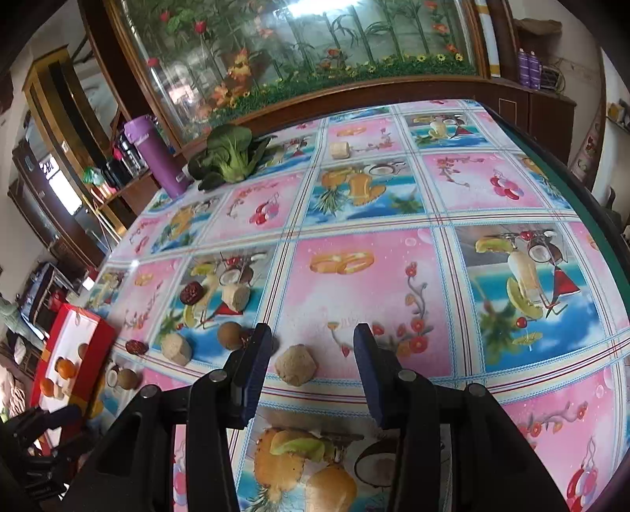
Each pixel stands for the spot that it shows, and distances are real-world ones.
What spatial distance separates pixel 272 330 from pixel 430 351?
0.12 m

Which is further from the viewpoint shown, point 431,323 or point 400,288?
point 400,288

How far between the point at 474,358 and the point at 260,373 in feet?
0.41

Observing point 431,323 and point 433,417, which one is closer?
point 433,417

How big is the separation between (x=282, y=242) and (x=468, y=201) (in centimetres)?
19.6

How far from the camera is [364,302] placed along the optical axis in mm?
171

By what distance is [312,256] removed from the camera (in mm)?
217

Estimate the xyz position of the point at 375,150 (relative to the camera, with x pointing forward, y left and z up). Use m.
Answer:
(0.322, -0.094, 0.172)

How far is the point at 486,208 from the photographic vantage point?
0.19 meters

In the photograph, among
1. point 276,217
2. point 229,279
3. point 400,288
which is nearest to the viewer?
point 400,288

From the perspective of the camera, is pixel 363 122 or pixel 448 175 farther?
pixel 363 122

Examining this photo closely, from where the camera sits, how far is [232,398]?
0.07 meters

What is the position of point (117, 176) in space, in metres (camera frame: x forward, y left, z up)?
(1.222, 1.389, 0.644)

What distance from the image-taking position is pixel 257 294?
208 millimetres

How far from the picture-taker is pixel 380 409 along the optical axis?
0.218ft

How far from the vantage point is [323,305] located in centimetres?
18.0

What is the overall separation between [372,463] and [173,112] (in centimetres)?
170.5

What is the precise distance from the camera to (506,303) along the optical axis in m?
0.13

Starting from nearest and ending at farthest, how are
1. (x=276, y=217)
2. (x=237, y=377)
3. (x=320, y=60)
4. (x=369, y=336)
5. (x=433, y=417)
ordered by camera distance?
(x=433, y=417) < (x=237, y=377) < (x=369, y=336) < (x=276, y=217) < (x=320, y=60)

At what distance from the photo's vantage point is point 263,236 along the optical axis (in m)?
0.26

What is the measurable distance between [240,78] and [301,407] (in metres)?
1.37

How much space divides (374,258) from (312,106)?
1108mm

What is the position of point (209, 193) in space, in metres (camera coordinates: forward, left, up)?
(0.413, 0.193, 0.138)
